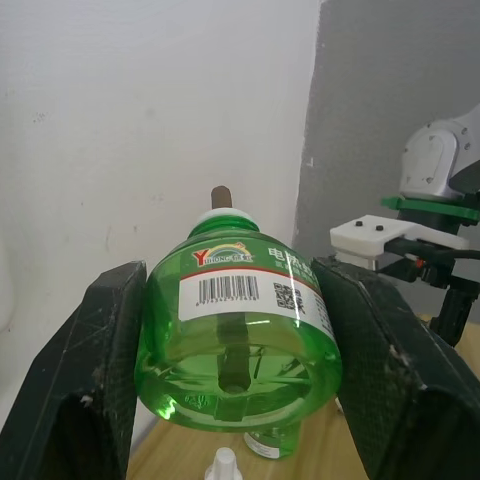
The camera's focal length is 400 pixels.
For a loop over y counting up from 0 in top-left-origin pixel coordinates, which is reached first, the bottle at (233, 320) or the white cap at (222, 462)?
=> the bottle
If this image were a map with north pointing up, which of the white cap at (222, 462) or the bottle at (233, 320) would lie further north?
=> the bottle
Cutting a taut straight cable from the camera to each object, which object, the white cap at (222, 462) or the bottle at (233, 320), gets the shorter cable?
=> the bottle
